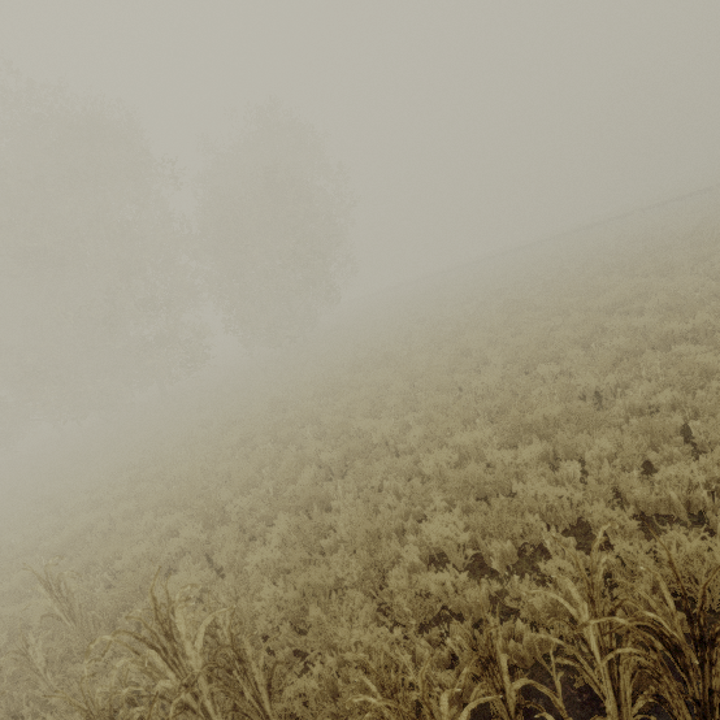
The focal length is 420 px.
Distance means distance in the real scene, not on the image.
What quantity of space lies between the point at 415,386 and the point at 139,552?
27.0 ft

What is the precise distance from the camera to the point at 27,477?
63.8ft

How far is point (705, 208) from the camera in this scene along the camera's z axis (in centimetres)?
2332

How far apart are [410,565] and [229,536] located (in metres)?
3.41

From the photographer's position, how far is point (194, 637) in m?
4.06

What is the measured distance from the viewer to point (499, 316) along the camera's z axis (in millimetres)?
14960

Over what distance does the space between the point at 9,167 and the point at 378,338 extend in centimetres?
1960

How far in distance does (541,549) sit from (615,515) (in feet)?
3.45

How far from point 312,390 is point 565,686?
13069 mm

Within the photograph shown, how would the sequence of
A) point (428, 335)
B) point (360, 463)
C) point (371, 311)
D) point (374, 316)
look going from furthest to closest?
1. point (371, 311)
2. point (374, 316)
3. point (428, 335)
4. point (360, 463)

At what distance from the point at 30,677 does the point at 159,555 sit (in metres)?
2.39

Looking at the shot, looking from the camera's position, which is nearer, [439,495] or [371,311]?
[439,495]

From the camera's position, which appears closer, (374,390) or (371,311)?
(374,390)

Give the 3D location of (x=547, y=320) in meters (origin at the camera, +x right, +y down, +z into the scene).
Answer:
(6.15, -1.27, 13.61)

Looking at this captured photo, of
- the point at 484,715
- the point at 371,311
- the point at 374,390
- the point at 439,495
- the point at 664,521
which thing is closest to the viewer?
the point at 484,715

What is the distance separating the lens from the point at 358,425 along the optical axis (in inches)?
391

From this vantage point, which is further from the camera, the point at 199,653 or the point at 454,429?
the point at 454,429

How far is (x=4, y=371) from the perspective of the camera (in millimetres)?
22454

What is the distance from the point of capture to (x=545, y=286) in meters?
18.5

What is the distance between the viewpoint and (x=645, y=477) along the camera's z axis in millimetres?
5552

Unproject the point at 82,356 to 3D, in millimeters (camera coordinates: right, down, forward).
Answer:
(-15911, -146, 24007)

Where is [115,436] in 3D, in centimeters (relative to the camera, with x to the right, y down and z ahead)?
(-1260, 395, 2138)
